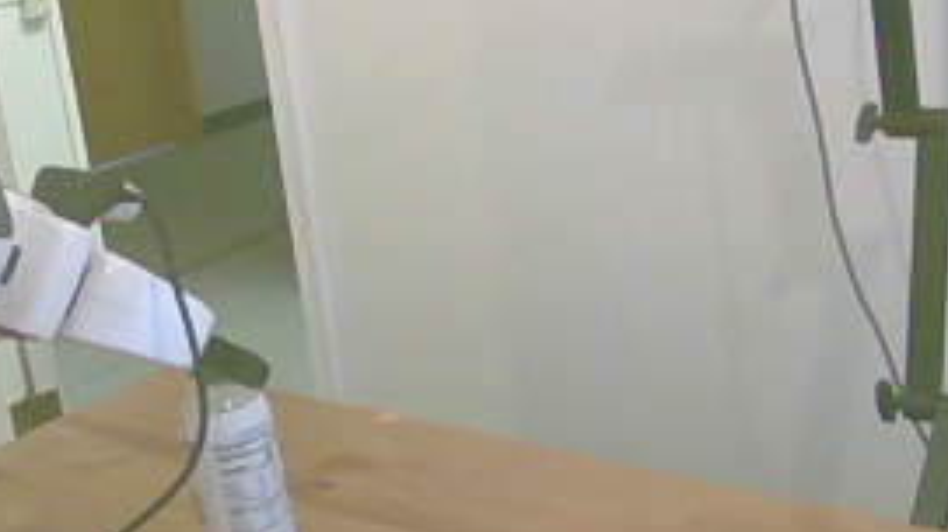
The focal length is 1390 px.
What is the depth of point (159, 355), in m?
0.741
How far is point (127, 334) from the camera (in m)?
0.731
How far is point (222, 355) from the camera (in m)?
0.853
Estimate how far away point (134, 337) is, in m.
0.733
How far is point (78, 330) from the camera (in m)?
0.724
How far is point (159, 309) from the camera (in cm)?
73.9
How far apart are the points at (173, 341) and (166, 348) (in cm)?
0.5
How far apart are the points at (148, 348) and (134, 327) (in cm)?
1.4
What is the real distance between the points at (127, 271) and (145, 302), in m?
0.019
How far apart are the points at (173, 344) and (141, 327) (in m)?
0.021
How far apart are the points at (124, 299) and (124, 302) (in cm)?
0.2
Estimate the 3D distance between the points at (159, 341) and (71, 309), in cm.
4.9
